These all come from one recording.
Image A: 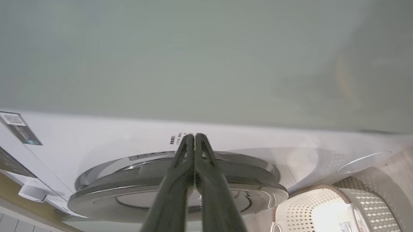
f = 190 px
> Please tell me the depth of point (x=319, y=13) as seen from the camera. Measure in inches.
4.9
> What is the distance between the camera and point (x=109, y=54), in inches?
5.1
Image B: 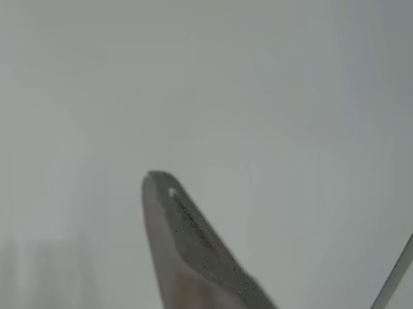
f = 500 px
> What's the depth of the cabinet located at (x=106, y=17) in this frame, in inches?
9.2
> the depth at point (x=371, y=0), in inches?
10.9
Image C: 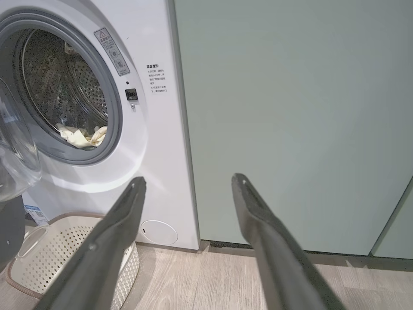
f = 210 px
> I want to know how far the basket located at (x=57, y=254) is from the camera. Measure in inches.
22.6
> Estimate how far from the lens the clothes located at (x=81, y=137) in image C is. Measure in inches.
21.0
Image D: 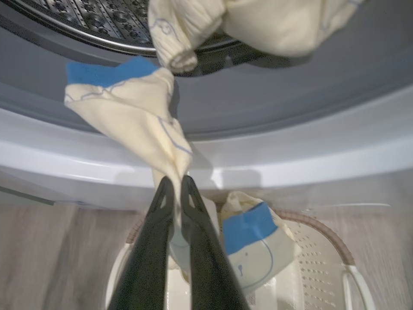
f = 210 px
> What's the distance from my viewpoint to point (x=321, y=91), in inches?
4.6
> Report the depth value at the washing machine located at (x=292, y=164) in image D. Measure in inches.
7.8
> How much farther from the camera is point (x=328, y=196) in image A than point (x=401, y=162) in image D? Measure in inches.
14.3
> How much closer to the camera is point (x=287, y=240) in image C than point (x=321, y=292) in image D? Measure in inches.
8.2
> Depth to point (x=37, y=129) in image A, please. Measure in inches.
7.5
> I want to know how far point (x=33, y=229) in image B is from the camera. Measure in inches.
12.8
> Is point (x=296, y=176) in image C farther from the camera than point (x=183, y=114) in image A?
Yes.
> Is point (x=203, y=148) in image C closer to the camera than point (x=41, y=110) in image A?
No.
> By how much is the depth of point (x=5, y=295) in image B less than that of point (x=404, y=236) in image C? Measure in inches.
4.5
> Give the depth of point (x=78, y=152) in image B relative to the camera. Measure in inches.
11.3
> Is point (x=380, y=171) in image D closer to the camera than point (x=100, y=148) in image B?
Yes.
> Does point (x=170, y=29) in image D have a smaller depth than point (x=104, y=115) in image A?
Yes.
